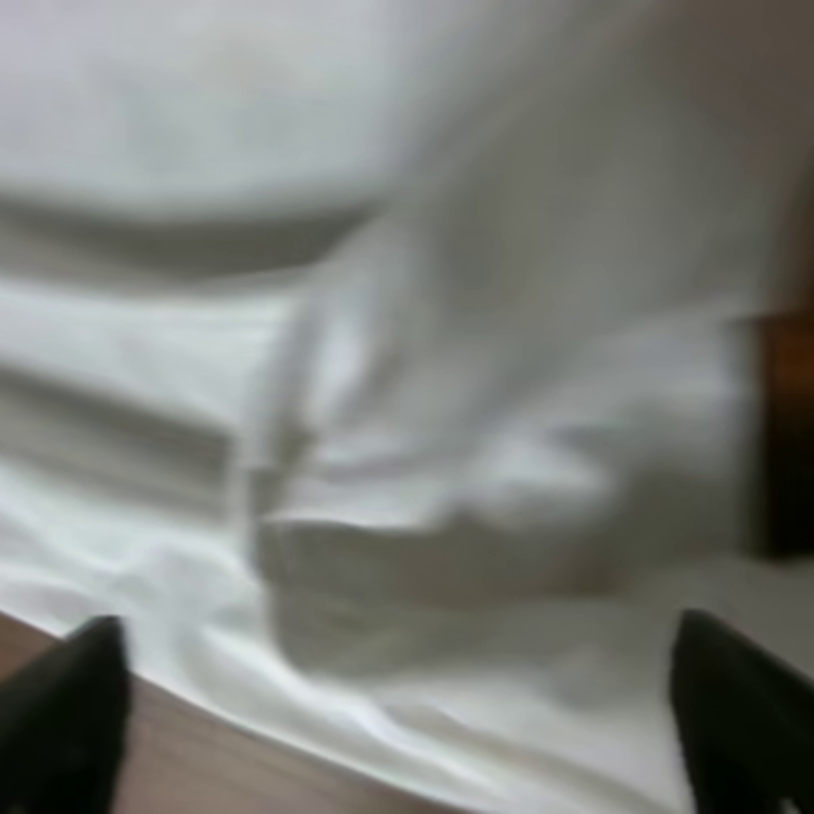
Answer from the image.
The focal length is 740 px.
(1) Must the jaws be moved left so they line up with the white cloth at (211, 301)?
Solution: yes
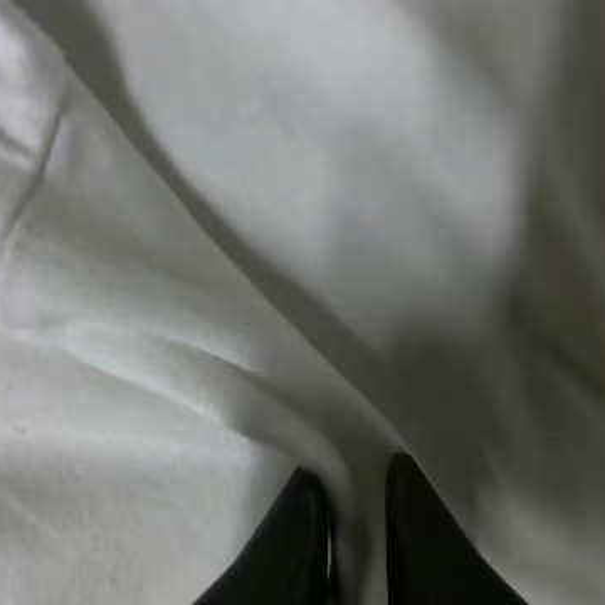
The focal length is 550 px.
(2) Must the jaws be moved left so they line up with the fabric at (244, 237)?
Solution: yes
